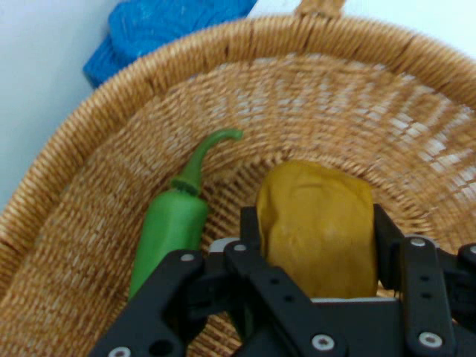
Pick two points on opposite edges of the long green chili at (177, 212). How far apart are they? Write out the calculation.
Real span ~ 3.0 cm
Edge pixels: (151, 202), (205, 223)
Apparent span = sqrt((205 - 151)**2 + (223 - 202)**2) = 58 px
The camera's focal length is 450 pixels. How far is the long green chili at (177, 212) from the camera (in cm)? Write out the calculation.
Depth = focal length * real span / apparent span = 450 * 3.0 / 58 = 23.3 cm
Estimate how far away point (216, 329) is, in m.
0.245
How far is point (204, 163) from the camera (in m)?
0.262
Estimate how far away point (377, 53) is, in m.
0.224
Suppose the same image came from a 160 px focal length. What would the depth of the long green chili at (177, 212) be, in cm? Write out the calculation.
Depth = focal length * real span / apparent span = 160 * 3.0 / 58 = 8.3 cm
